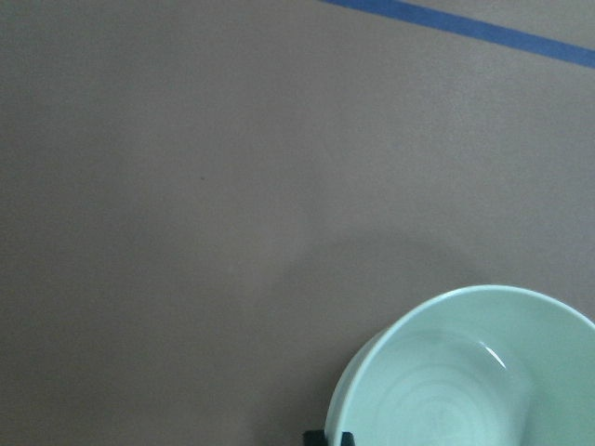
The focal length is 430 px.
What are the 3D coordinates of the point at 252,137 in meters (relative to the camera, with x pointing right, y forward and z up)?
(-0.019, 0.185, 0.037)

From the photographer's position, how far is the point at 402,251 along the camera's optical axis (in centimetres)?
18.5

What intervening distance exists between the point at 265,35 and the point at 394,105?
0.065 meters

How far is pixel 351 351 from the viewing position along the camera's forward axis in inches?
6.99

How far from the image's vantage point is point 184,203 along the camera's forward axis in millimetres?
178

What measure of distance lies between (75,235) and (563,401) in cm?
20.8

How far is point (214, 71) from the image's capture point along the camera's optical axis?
0.614 ft

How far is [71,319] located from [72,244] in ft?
0.095

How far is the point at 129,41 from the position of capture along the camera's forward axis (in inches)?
7.28

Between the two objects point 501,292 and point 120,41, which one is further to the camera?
point 120,41

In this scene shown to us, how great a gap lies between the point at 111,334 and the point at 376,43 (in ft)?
0.554

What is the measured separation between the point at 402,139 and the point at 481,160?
0.037 m

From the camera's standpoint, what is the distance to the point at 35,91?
178 millimetres

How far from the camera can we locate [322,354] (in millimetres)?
176

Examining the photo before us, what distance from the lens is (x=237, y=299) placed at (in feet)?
0.574

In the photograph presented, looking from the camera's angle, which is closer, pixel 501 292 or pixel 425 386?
pixel 501 292

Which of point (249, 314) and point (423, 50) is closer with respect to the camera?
point (249, 314)

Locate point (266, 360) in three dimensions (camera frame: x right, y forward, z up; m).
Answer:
(-0.013, 0.173, -0.054)

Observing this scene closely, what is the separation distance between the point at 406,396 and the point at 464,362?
0.029 metres

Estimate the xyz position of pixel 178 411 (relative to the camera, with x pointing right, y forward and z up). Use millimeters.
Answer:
(-46, 167, -72)

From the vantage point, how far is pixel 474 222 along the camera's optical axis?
190mm
